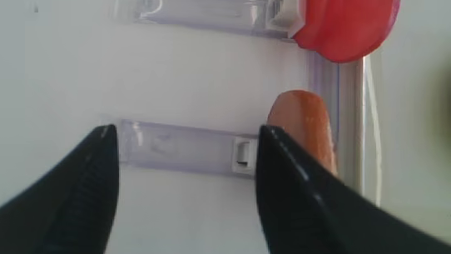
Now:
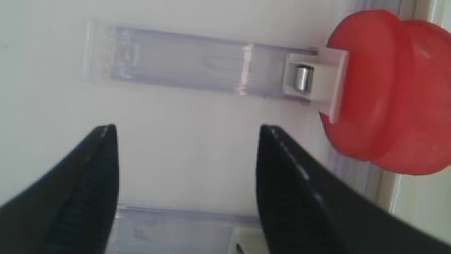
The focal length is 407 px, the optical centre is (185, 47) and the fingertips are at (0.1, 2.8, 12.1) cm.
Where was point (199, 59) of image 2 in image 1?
[201, 6]
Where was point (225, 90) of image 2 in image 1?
[222, 29]
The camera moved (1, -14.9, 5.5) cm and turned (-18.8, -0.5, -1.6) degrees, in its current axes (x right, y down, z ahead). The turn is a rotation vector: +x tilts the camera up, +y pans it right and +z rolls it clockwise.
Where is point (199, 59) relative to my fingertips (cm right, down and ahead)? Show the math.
Match in image 1: (201, 6)
Lens distortion: small
With the camera's turn undone = (201, 6) rotated by (18.8, 0.5, 1.6) degrees = (210, -138)
Parallax in y = -138 − 59 = -197 px
Pixels from centre = -138 − 47 = -185 px
Depth = (focal length × move down − pixels from centre × move ahead) ÷ parallax = (407 × (-14.9) − (-185) × 5.5) ÷ (-197) = (-6064.3 − (-1017.5)) ÷ (-197) = -5046.8 ÷ (-197) = 25.6 cm
Right of the camera = (x − centre x) × depth ÷ focal length = (199 − 185) × 25.6 ÷ 407 = 0.9 cm
Down from the camera = (y − centre y) × depth ÷ focal length = (59 − 47) × 25.6 ÷ 407 = 0.8 cm
Offset = (right, down, depth) − fingertips = (0.9, 0.8, 25.6) − (0.1, 2.8, 12.1) = (0.8, -2.0, 13.5) cm
If I closed now, would that point be between the fingertips? no
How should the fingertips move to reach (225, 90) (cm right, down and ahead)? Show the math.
Match in image 1: (222, 29)
Lens distortion: small
With the camera's turn undone = (222, 29) rotated by (18.8, 0.5, 1.6) degrees = (231, -111)
Parallax in y = -111 − 90 = -201 px
Pixels from centre = -111 − 47 = -158 px
Depth = (focal length × move down − pixels from centre × move ahead) ÷ parallax = (407 × (-14.9) − (-158) × 5.5) ÷ (-201) = (-6064.3 − (-869)) ÷ (-201) = -5195.3 ÷ (-201) = 25.8 cm
Right of the camera = (x − centre x) × depth ÷ focal length = (225 − 185) × 25.8 ÷ 407 = 2.5 cm
Down from the camera = (y − centre y) × depth ÷ focal length = (90 − 47) × 25.8 ÷ 407 = 2.7 cm
Offset = (right, down, depth) − fingertips = (2.5, 2.7, 25.8) − (0.1, 2.8, 12.1) = (2.4, -0.1, 13.7) cm
If I closed now, would that point be between the fingertips? no
